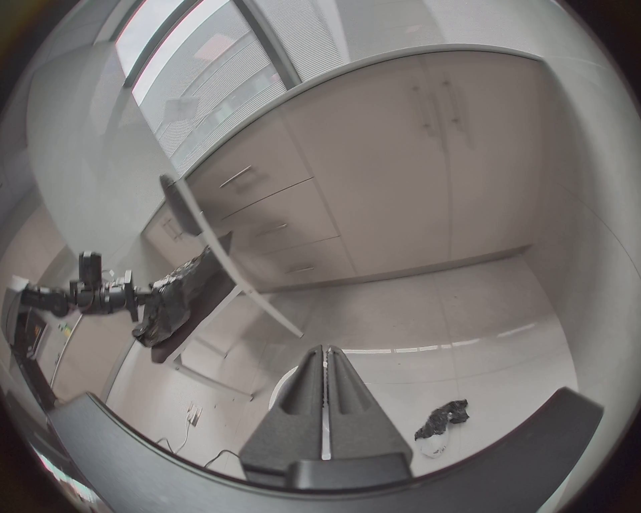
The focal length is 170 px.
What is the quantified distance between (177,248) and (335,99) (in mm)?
1127

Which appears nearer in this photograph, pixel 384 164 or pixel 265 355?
pixel 384 164

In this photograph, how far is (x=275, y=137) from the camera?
41.3cm

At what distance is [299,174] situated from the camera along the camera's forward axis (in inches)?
18.87

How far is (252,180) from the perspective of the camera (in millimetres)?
514

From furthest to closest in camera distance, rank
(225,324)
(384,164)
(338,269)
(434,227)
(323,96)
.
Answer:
(225,324), (338,269), (434,227), (384,164), (323,96)

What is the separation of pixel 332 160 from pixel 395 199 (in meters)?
0.212

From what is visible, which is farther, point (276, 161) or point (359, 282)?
point (359, 282)

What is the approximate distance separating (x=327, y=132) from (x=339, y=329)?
70.6cm

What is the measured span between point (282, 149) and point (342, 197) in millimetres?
222

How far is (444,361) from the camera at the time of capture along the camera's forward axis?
17.06 inches

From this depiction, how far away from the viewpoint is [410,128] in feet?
1.107

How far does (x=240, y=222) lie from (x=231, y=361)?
72.6 cm

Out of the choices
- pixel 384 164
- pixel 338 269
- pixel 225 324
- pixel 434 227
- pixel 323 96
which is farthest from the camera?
pixel 225 324

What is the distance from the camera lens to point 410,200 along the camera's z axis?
1.519 ft

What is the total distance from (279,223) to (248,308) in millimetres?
707

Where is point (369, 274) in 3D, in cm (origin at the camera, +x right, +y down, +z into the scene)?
(20.4, 7.6, 70.5)

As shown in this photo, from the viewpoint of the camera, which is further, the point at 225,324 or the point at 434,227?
the point at 225,324

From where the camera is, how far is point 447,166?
0.369 m

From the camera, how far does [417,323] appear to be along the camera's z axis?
575mm

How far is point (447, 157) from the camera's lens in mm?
355

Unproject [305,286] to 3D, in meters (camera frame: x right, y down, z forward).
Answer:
(-0.080, 0.171, 0.958)

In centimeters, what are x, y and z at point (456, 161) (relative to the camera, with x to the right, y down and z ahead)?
(36.4, -25.3, 35.2)
